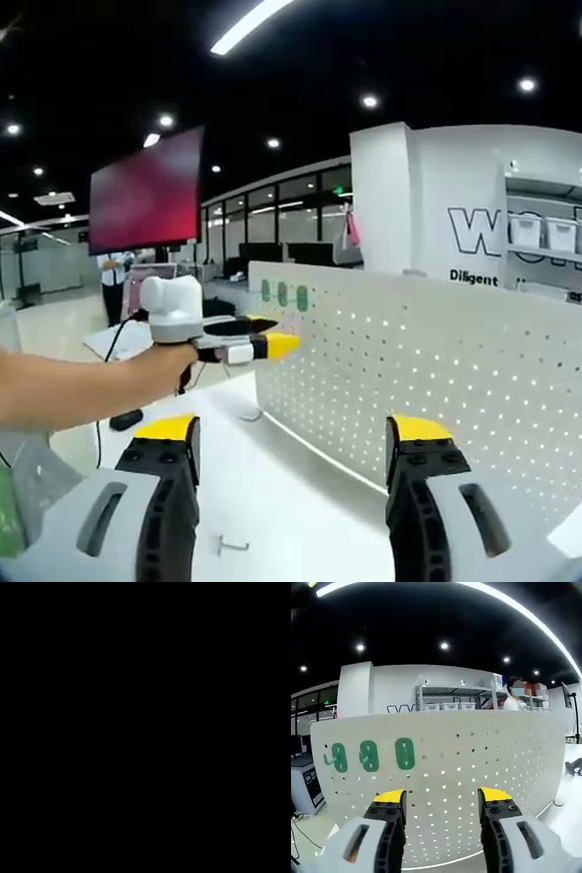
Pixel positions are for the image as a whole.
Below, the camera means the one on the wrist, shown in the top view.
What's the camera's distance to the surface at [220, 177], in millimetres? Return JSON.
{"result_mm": 5082}

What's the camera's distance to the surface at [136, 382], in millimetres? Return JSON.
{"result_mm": 234}

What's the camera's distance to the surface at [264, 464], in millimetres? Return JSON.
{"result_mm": 413}

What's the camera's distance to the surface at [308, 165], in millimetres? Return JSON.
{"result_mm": 3977}

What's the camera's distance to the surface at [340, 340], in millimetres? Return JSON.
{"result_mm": 375}

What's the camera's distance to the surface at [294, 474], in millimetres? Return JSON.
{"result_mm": 388}

